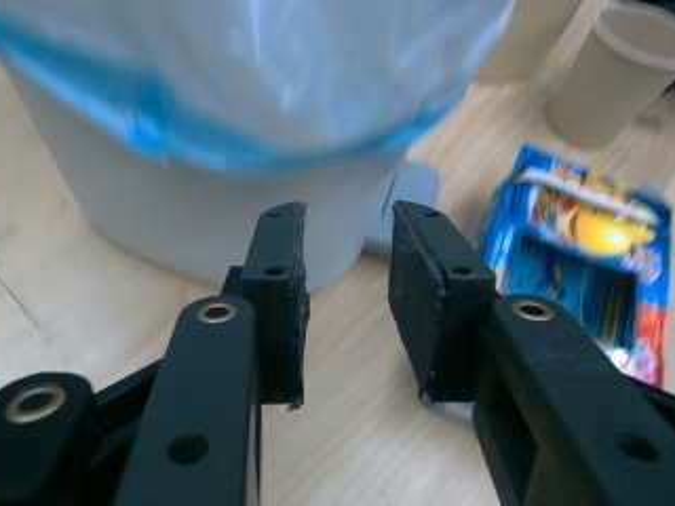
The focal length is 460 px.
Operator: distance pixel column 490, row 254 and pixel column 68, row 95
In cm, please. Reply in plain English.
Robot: The distance of pixel column 490, row 254 from pixel column 68, row 95 is about 19.7 centimetres.
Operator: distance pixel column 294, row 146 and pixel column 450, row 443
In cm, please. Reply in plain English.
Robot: The distance of pixel column 294, row 146 from pixel column 450, row 443 is about 17.2 centimetres.
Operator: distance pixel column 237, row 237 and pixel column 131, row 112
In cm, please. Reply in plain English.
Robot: The distance of pixel column 237, row 237 from pixel column 131, row 112 is about 8.6 centimetres.
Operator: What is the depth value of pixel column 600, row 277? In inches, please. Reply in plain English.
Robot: From the viewpoint of this photo, pixel column 600, row 277 is 9.8 inches away.
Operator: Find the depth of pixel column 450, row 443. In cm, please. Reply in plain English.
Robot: Relative to the camera, pixel column 450, row 443 sits at a depth of 22.5 centimetres.
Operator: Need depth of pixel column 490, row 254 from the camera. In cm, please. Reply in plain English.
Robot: The range from the camera to pixel column 490, row 254 is 23.9 centimetres.
